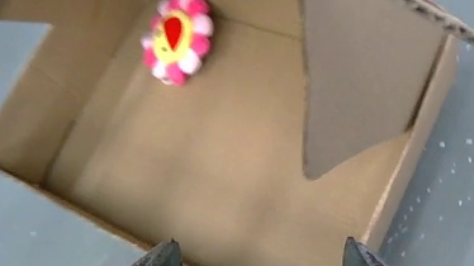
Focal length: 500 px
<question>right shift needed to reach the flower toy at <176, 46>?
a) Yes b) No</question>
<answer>b)</answer>
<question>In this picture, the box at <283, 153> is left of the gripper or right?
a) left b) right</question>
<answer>b)</answer>
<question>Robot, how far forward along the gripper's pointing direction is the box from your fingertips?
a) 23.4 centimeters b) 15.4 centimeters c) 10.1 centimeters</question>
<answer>b)</answer>
